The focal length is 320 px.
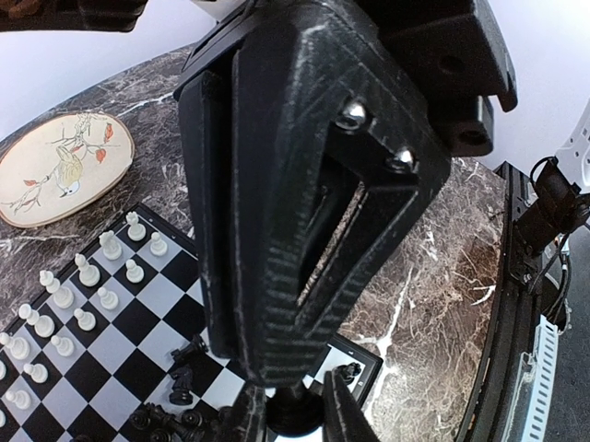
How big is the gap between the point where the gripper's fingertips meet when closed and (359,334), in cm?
20.1

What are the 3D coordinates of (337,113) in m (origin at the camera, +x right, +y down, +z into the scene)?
(0.010, -0.022, 0.060)

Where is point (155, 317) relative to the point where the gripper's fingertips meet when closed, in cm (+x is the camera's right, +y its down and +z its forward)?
(-11.0, 2.4, 14.4)

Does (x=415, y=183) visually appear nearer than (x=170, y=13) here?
Yes

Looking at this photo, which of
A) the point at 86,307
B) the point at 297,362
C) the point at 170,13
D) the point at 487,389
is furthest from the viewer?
the point at 170,13

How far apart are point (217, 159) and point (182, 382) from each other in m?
0.190

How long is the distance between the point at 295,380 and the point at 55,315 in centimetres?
24.9

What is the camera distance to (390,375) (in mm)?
254

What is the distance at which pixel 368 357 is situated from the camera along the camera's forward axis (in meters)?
0.247

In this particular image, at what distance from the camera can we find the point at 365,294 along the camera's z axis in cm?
30.3

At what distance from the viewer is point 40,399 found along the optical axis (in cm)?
16.9

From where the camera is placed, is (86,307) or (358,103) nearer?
(358,103)

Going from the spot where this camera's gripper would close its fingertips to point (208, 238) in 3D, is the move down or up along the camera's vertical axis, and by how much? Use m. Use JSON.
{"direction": "up", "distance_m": 0.050}

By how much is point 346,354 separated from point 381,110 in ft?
0.744

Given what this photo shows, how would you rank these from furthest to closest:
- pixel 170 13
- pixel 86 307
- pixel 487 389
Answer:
1. pixel 170 13
2. pixel 487 389
3. pixel 86 307

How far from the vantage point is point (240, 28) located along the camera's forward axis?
0.070 metres

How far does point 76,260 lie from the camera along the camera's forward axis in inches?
8.61

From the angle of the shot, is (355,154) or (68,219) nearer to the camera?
(355,154)

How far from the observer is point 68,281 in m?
0.236

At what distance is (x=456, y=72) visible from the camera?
0.211ft

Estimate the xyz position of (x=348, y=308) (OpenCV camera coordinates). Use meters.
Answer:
(0.017, 0.023, 0.082)

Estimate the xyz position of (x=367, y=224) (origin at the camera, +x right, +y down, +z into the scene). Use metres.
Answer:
(0.021, 0.001, 0.083)

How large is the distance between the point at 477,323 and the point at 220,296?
0.335 m

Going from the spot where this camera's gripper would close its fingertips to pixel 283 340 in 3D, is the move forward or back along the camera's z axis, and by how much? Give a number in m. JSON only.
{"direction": "back", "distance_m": 0.023}

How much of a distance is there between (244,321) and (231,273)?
0.43 inches

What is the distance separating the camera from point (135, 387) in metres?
0.198

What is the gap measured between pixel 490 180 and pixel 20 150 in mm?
738
